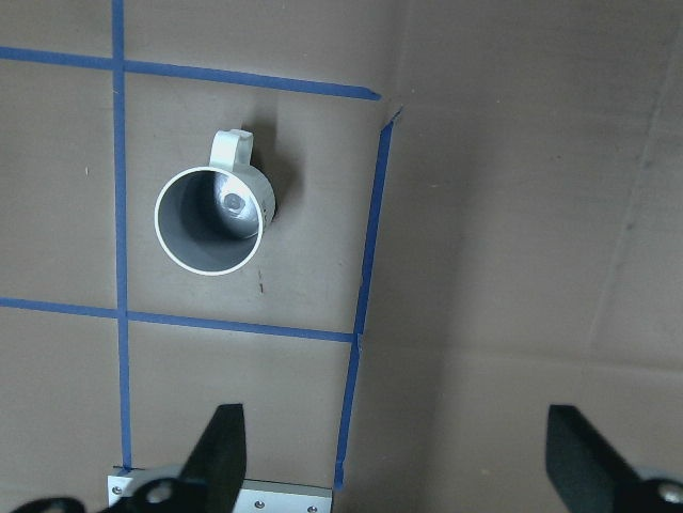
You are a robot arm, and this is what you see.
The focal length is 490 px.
### depth from camera for the surface at column 377, row 386
I need it in inches. Reply in plain English.
Relative to the camera, the surface at column 377, row 386 sits at a depth of 21.1 inches.

### How much distance separates the camera from the surface at column 143, row 115? I need it in inches. Reply in plain English.
The camera is separated from the surface at column 143, row 115 by 17.9 inches.

### Which one is more in the foreground, the surface at column 537, row 20 or the surface at column 552, row 376? Reply in plain English.
When the surface at column 537, row 20 and the surface at column 552, row 376 are compared by distance to the camera, the closer is the surface at column 537, row 20.

### Judging from the image, how far is the surface at column 606, row 211 from the surface at column 552, row 376? I need it in inches. Reply in plain English.
Measured point to point, the surface at column 606, row 211 and the surface at column 552, row 376 are 7.2 inches apart.

### the surface at column 566, row 168 further than 9 inches from cam
(yes/no)
Yes

### Estimate depth: the surface at column 606, row 211. I need it in inches. Reply in plain English.
Seen from the camera, the surface at column 606, row 211 lies at a depth of 18.7 inches.

### Work out how far the surface at column 383, row 246 is from the camera's viewpoint. I need it in inches. Reply in plain English.
Looking through the camera, the surface at column 383, row 246 is about 19.3 inches away.

